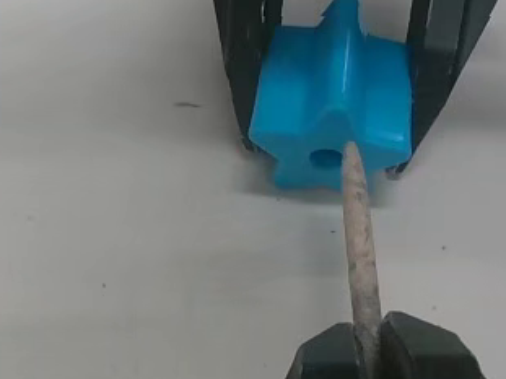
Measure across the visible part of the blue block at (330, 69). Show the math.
Real size ~ 3.9 cm
Opposite edges: (330, 4), (330, 187)
Size in pixels = 187 - 4 = 183 px
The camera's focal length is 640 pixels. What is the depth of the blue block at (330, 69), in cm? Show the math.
Depth = focal length * real size / size in pixels = 640 * 3.9 / 183 = 13.6 cm
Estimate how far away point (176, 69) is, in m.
0.16
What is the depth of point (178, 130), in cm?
15.2
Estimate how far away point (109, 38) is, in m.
0.16
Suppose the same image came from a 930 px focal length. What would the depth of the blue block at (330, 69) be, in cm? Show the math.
Depth = focal length * real size / size in pixels = 930 * 3.9 / 183 = 19.8 cm
